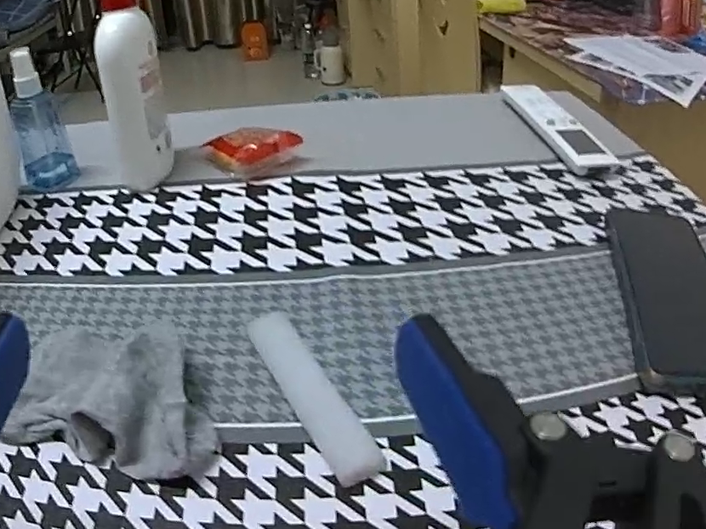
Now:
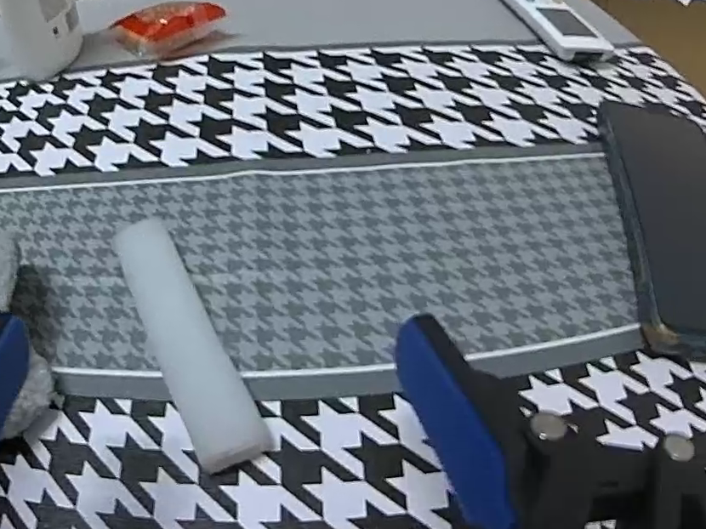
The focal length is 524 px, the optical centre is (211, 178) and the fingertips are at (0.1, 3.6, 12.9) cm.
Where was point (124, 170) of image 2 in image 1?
[238, 273]
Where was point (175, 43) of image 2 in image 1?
[264, 166]
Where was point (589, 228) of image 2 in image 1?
[597, 308]
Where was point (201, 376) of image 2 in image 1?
[332, 423]
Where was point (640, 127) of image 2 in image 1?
[640, 225]
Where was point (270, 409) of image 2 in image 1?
[381, 443]
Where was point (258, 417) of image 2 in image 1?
[376, 448]
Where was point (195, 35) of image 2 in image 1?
[279, 159]
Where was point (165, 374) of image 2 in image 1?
[304, 424]
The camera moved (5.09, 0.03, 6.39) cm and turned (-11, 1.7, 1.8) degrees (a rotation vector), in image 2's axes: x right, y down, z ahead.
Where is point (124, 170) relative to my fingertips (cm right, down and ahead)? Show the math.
In image 1: (238, 273)
Lens distortion: small
Without the rotation = (238, 273) rotated by (11, -1.7, -1.8) degrees = (223, 171)
Shift in x = 223 - 124 = 99 px
Pixels from centre = 223 - 211 = 12 px
Depth = (focal length * move right - pixels from centre * move ahead) / shift = (524 * 5.09 - 12 * 6.39) / 99 = (2667.16 - 76.68) / 99 = 2590.48 / 99 = 26.2 cm
Right of the camera = (x - centre x) * depth / focal length = (124 - 211) * 26.2 / 524 = -4.4 cm
Down from the camera = (y - centre y) * depth / focal length = (170 - 178) * 26.2 / 524 = -0.4 cm
Offset = (right, down, depth) - fingertips = (-4.4, -0.4, 26.2) - (0.1, 3.6, 12.9) = (-4.5, -4.0, 13.3) cm
Between the fingers? no
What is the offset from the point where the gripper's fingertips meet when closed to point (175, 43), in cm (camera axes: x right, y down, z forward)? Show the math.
In image 1: (264, 166)
Lens distortion: small
Without the rotation = (264, 166) rotated by (11, -1.7, -1.8) degrees = (247, 62)
Shift in x = 247 - 175 = 72 px
Pixels from centre = 247 - 211 = 36 px
Depth = (focal length * move right - pixels from centre * move ahead) / shift = (524 * 5.09 - 36 * 6.39) / 72 = (2667.16 - 230.04) / 72 = 2437.12 / 72 = 33.8 cm
Right of the camera ~ -2.4 cm
Down from the camera ~ -9.0 cm
Offset = (right, down, depth) - fingertips = (-2.4, -9.0, 33.8) - (0.1, 3.6, 12.9) = (-2.5, -12.6, 20.9) cm
Between the fingers? no
